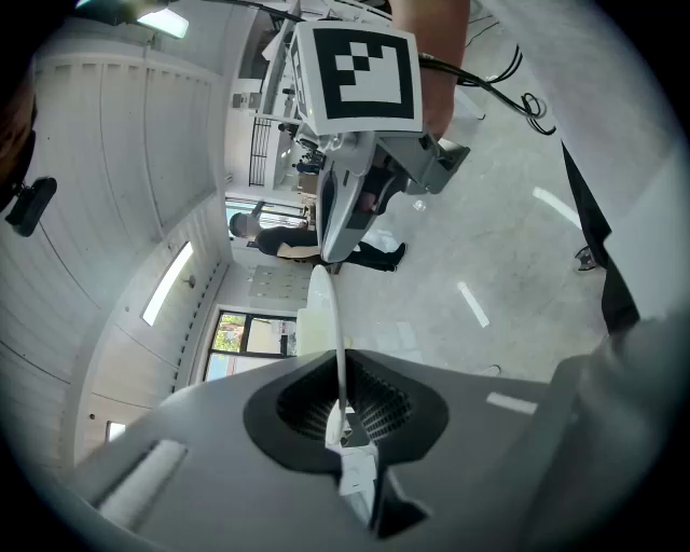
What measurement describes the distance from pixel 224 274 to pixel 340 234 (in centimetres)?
422.2

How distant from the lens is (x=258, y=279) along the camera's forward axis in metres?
3.16

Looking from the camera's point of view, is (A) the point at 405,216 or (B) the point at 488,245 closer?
(B) the point at 488,245

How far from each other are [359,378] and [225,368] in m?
3.59

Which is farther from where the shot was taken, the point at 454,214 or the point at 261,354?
the point at 261,354

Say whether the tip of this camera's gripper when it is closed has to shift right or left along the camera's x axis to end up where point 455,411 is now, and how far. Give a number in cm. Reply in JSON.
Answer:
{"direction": "right", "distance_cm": 3.1}

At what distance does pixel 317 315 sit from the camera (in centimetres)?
15.3

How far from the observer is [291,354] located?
9.961ft

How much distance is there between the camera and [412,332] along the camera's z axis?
4.571ft

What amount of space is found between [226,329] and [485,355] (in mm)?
3955

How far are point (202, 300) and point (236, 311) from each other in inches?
30.17

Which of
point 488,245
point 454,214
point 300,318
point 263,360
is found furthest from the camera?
point 263,360

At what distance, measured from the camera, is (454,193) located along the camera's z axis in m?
1.05

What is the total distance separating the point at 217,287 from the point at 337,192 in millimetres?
4017

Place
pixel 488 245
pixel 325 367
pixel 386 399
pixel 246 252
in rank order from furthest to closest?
pixel 246 252 → pixel 488 245 → pixel 325 367 → pixel 386 399

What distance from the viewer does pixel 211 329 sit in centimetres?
261.8

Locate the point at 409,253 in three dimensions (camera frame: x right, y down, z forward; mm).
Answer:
(661, -212, 1590)

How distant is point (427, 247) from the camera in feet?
4.43

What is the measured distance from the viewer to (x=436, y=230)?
1259 millimetres

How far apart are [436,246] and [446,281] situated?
0.32 metres

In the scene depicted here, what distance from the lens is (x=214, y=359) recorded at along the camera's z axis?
7.818 feet

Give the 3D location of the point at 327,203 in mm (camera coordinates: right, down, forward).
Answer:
(-18, -76, 165)

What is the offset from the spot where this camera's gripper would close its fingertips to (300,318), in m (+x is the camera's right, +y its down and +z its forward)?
(-0.051, -0.011, 0.042)

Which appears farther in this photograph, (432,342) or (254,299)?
(254,299)

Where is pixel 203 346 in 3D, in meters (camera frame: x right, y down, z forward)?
(-2.558, 1.309, 2.269)

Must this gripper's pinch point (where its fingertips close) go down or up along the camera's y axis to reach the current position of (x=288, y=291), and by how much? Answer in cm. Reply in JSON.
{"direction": "down", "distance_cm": 29.6}

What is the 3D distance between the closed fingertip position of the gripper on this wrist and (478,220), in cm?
124.0
